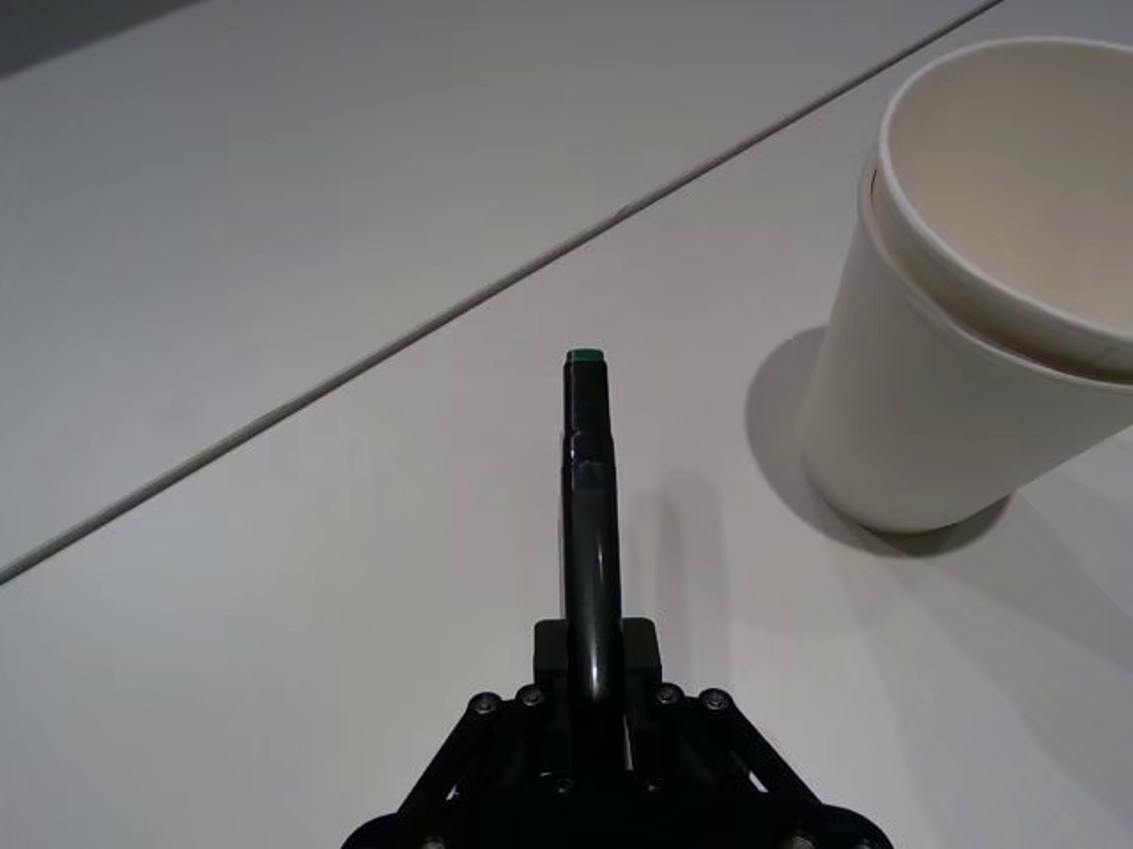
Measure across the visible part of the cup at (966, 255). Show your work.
Physical size ≈ 13.4 cm
Opposite edges: (966, 50), (966, 515)
Apparent size = 515 − 50 = 465 px
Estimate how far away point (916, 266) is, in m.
0.15
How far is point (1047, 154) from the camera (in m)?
0.18
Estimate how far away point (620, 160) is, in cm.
35.3
